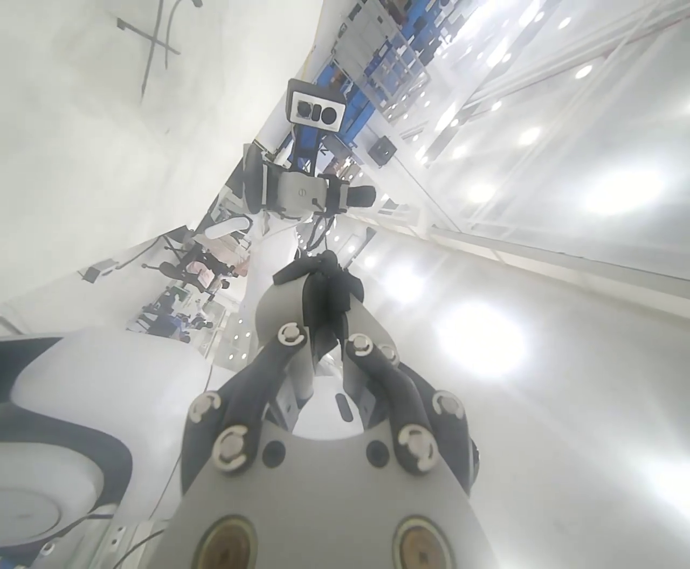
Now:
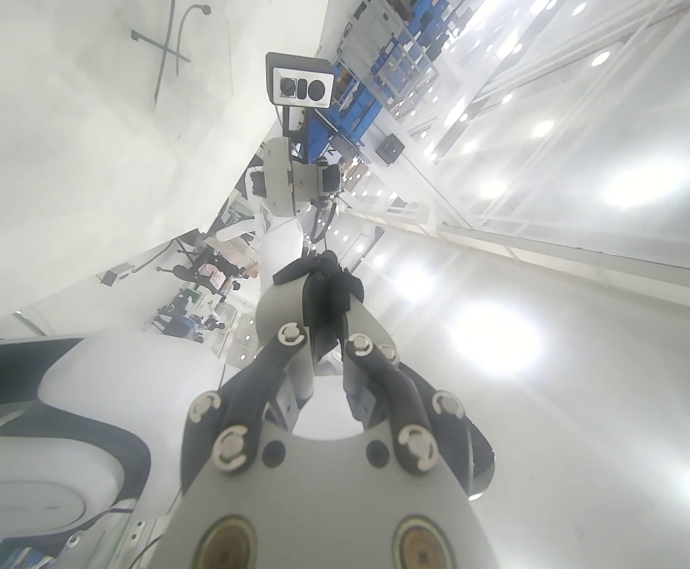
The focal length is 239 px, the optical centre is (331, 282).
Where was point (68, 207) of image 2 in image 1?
[46, 200]
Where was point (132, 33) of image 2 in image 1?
[119, 21]
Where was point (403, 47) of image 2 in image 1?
[396, 51]
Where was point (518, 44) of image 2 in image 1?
[507, 54]
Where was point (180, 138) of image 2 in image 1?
[169, 132]
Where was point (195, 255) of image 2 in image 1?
[183, 252]
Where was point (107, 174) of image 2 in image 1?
[89, 167]
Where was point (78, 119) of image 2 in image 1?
[59, 109]
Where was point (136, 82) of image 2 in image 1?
[121, 73]
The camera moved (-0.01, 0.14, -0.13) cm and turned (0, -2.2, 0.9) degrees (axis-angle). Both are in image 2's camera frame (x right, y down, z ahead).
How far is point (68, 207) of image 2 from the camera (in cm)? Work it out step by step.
Same point in image 1: (46, 200)
Lens distortion: small
Corrected for the turn = (46, 200) rotated by (0, 2.2, -0.9) degrees = (66, 208)
Parallax in x = 66 - 68 = -2 px, too small to triangulate
Estimated depth ≈ 21.0 cm
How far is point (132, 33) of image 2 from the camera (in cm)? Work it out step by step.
Same point in image 1: (119, 21)
Lens distortion: small
Corrected for the turn = (119, 21) rotated by (0, 2.2, -0.9) degrees = (131, 33)
Parallax in x = 131 - 132 = -1 px, too small to triangulate
Estimated depth ≈ 16.6 cm
